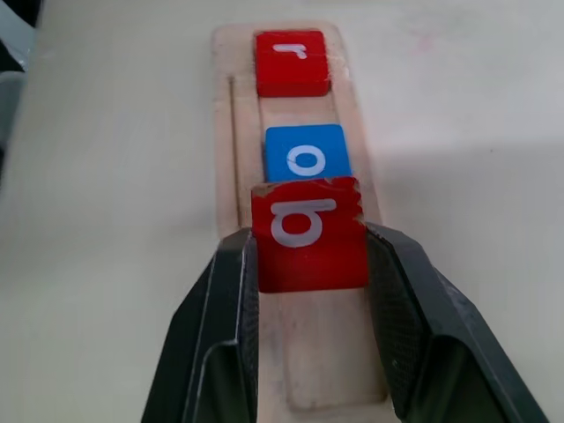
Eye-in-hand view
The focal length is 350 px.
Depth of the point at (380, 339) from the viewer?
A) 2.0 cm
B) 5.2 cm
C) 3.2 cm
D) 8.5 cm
D) 8.5 cm
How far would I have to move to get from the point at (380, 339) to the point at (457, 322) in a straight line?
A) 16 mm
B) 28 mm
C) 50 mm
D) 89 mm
B) 28 mm
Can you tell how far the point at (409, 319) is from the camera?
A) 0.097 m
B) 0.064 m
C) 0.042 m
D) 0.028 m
B) 0.064 m
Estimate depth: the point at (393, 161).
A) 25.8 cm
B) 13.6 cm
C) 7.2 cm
B) 13.6 cm
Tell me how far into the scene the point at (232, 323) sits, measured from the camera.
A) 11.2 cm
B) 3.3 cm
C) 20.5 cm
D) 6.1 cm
D) 6.1 cm
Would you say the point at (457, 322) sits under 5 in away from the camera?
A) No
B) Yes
B) Yes
